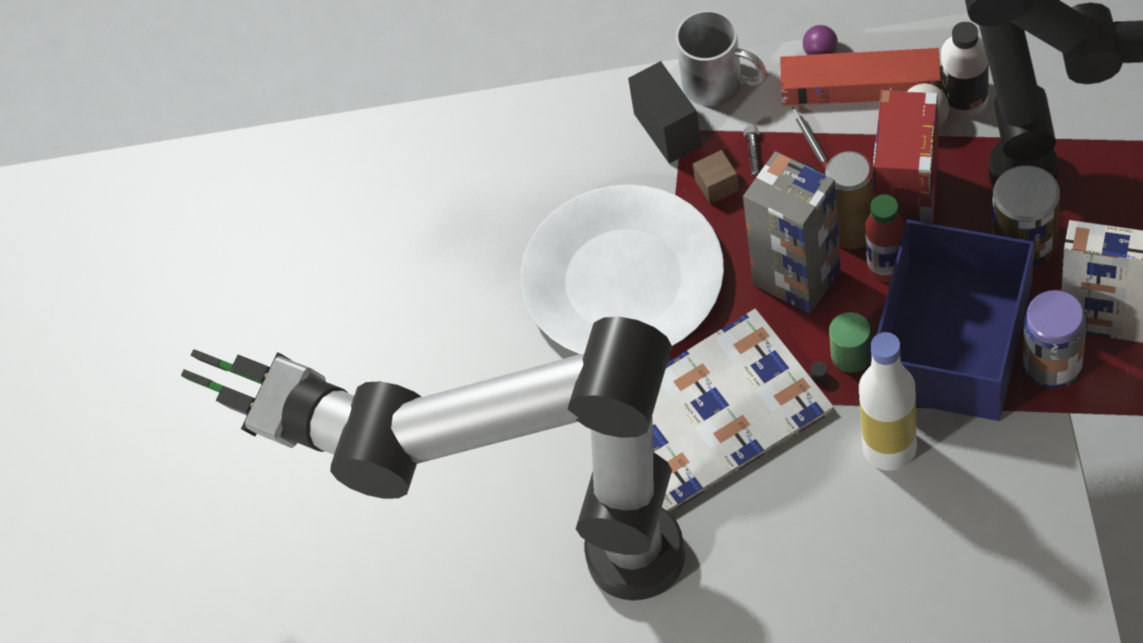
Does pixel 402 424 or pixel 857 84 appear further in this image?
pixel 857 84

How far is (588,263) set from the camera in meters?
3.563

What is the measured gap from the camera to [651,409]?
2980 millimetres

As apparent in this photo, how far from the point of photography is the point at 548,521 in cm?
340.7

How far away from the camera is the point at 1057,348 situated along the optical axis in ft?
10.949

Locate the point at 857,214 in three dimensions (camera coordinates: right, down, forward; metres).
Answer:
(0.324, -0.122, 3.468)

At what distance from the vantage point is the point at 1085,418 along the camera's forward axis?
14.140ft

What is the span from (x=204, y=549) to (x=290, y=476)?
0.418 feet

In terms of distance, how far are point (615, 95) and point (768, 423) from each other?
0.495 meters

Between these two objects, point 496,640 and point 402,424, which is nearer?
point 402,424

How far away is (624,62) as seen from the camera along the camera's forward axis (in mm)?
4700

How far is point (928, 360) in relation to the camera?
135.88 inches

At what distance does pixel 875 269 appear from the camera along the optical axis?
11.466ft

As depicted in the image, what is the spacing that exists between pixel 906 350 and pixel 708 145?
36.6cm

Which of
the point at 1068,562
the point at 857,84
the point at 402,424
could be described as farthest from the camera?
the point at 857,84

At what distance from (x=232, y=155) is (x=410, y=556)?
1.955 ft

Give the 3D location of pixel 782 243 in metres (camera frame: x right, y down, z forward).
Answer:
(0.234, -0.087, 3.399)
